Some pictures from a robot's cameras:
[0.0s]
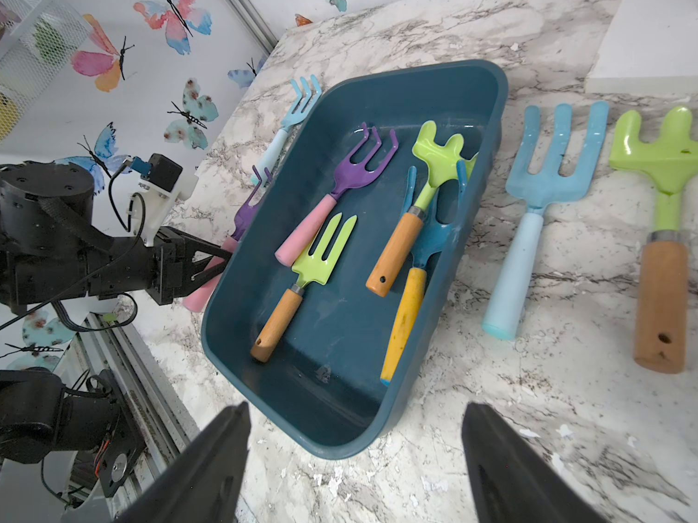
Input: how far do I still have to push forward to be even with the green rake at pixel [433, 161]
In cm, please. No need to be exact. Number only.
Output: 26
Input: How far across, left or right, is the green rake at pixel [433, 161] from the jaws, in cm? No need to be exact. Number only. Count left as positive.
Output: -9
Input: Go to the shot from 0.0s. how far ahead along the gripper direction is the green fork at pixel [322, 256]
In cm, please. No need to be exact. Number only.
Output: 27
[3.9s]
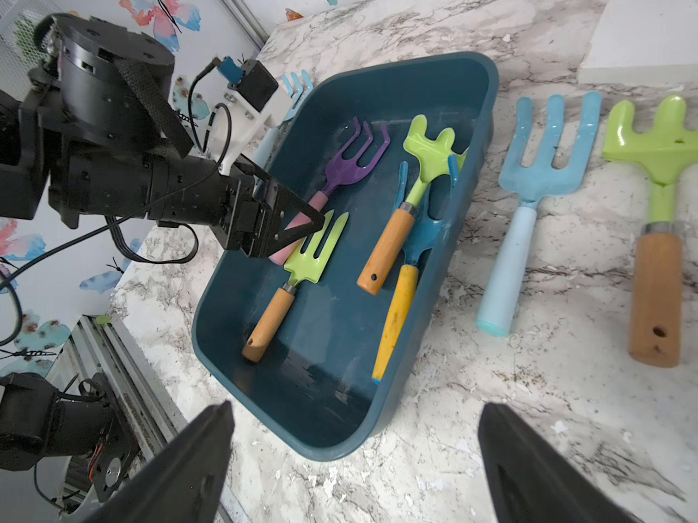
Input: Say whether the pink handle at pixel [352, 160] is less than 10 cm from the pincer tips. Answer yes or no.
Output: no
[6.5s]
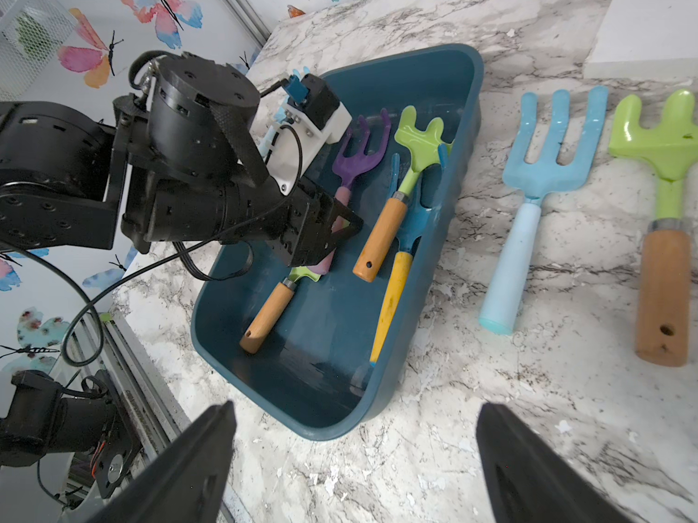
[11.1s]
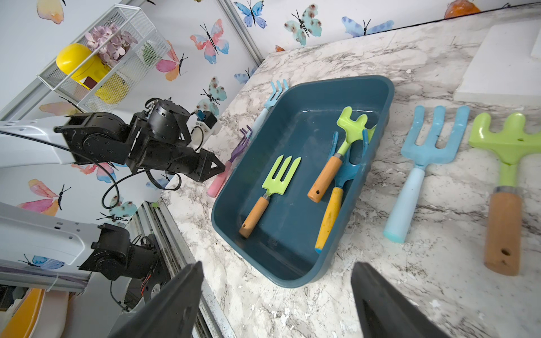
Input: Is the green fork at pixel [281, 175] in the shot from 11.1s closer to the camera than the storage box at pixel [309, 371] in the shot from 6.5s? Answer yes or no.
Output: no
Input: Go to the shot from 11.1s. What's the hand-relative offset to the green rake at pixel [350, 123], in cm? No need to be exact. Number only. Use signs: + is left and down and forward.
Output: (-14, +0, +27)
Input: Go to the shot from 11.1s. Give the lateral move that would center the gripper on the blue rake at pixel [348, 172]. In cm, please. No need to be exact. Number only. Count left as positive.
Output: -13
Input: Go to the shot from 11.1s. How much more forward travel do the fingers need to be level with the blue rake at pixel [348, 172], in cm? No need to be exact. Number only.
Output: 23
